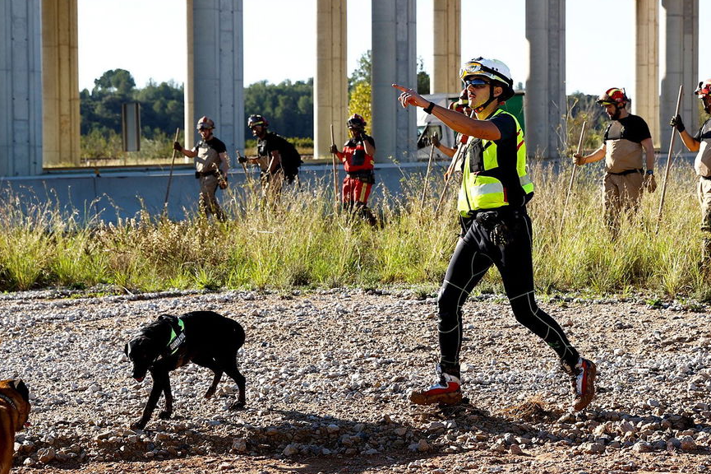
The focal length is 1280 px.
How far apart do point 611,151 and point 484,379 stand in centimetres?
555

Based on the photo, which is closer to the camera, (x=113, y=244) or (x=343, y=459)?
(x=343, y=459)

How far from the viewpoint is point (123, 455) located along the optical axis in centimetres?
633

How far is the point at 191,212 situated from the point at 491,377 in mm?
11446

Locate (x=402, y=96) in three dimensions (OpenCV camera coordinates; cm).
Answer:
(24, -72, 655)

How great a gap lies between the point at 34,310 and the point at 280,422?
457 cm

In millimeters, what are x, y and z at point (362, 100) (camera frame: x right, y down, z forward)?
(299, -6170, 58042)

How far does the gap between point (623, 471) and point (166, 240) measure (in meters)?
8.38

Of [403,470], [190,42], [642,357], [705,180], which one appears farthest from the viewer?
[190,42]

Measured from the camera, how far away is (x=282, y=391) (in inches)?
293

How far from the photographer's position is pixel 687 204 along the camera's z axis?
520 inches

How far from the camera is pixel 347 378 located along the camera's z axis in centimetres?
777

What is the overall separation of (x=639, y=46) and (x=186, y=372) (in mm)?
45832

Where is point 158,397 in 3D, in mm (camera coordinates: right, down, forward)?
(-1026, 836, 6648)

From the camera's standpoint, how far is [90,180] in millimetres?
19827

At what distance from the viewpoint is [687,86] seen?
37.5m

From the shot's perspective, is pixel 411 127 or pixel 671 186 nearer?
pixel 671 186

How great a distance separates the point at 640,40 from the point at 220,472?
157 feet

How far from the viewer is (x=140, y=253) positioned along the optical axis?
1337cm

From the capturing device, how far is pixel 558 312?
10.1 meters

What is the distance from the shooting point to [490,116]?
22.3 feet

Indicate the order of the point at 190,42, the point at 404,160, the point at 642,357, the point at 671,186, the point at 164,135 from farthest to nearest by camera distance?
the point at 164,135 > the point at 190,42 > the point at 404,160 > the point at 671,186 > the point at 642,357
